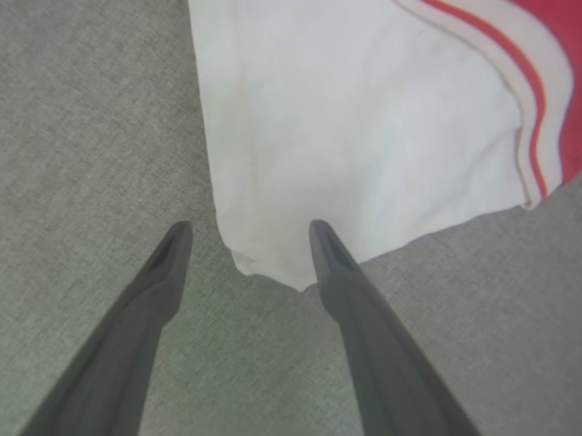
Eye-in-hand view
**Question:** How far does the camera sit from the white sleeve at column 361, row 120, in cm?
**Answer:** roughly 12.2 cm

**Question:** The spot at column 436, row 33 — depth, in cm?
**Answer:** roughly 12.3 cm

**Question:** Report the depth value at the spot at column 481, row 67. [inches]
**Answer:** roughly 5.0 in

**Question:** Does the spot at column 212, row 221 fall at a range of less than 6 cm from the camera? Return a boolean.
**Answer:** false

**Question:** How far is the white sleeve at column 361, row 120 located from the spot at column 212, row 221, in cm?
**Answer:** roughly 7.4 cm

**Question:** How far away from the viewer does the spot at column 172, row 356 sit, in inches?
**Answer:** roughly 5.0 in

